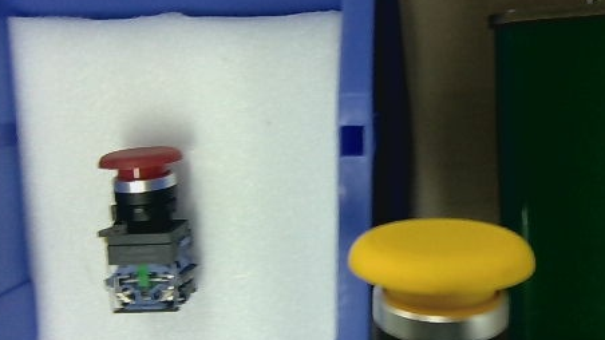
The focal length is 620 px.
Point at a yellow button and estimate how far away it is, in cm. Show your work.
Location: (442, 265)
Endpoints: (351, 266), (534, 266)
Size in the image = 534 − 351 = 183 px
Real size ≈ 4.2 cm
Distance = focal length × real size ÷ size in the image = 620 × 4.2 ÷ 183 = 14.2 cm
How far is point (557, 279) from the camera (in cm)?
28.9
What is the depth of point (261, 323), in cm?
33.2
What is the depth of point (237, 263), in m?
0.329
